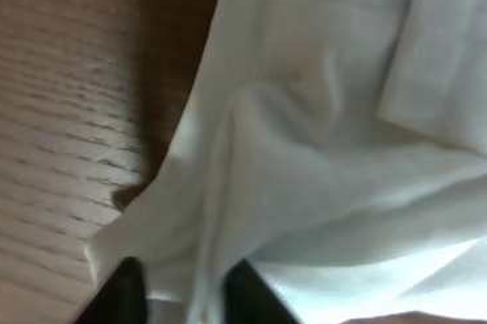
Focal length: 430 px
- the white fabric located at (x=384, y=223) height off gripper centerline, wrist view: up 0.004 m
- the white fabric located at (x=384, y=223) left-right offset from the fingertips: right 0.050 m
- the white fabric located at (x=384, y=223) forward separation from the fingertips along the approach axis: 0.014 m
